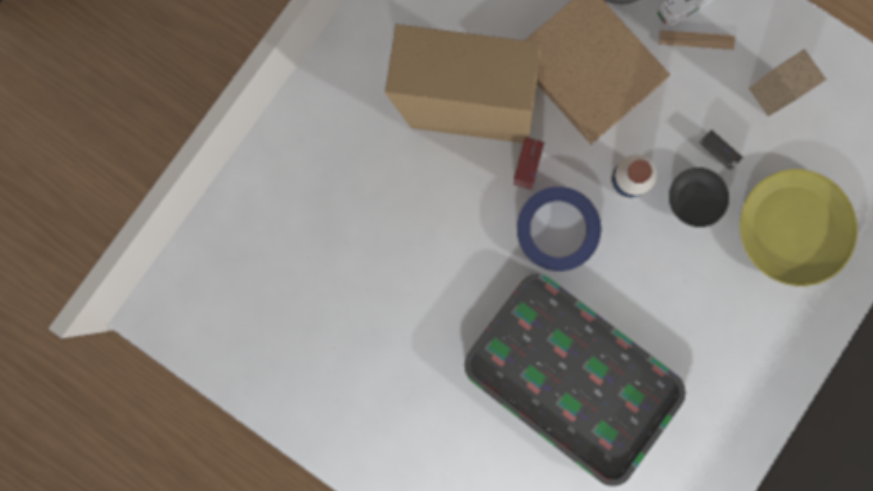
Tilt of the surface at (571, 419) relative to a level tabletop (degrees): 0
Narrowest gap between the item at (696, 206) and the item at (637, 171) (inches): 1.1
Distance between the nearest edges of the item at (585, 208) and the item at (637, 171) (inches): 1.4
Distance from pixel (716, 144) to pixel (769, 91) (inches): 3.8
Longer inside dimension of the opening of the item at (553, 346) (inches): 9.7
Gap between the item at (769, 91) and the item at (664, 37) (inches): 2.2
